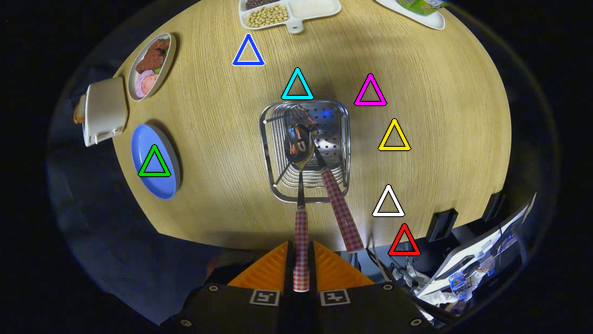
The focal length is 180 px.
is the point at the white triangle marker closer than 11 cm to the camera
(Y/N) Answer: N
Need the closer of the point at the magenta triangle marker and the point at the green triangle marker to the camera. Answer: the point at the magenta triangle marker
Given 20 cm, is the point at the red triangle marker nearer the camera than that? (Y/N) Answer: N
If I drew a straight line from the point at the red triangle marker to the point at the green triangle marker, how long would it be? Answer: 61.2 cm
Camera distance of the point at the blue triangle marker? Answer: 20.6 cm
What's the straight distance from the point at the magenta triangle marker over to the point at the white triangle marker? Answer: 20.1 cm
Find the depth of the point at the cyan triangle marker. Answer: 21.7 cm
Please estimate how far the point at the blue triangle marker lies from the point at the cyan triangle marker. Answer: 11.0 cm
